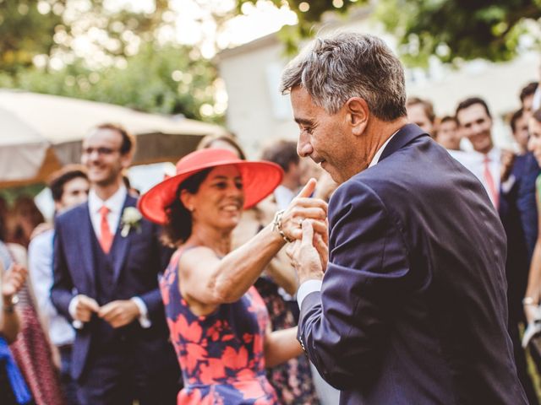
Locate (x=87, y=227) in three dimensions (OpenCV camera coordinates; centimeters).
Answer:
(-127, 17, 457)

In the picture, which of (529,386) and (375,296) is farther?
(529,386)

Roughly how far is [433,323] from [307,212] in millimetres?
751

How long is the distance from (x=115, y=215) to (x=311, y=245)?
269 cm

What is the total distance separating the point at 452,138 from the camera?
21.3 ft

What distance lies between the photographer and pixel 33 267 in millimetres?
5957

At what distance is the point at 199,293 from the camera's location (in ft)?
9.58

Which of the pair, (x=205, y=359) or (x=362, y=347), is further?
(x=205, y=359)

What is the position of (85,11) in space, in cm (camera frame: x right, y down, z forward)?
(-804, -833, 2861)

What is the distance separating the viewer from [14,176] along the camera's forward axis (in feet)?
21.9

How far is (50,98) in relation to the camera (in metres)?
8.67

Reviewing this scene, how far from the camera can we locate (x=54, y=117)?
7715mm

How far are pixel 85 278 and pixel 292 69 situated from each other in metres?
2.93

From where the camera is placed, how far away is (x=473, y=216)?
1937 mm

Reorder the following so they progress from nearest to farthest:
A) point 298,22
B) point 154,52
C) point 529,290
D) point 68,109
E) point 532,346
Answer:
point 532,346
point 529,290
point 298,22
point 68,109
point 154,52

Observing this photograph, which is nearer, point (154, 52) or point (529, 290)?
point (529, 290)

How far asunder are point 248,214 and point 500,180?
2.52 metres

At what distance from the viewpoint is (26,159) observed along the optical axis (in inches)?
266

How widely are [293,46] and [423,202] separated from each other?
5.97 m

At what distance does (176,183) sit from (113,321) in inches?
55.3

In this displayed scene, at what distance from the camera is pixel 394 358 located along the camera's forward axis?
6.05 ft

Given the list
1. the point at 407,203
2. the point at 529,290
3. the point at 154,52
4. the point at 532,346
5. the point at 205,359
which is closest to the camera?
the point at 407,203

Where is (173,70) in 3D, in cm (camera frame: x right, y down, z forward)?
(-285, -390, 1938)
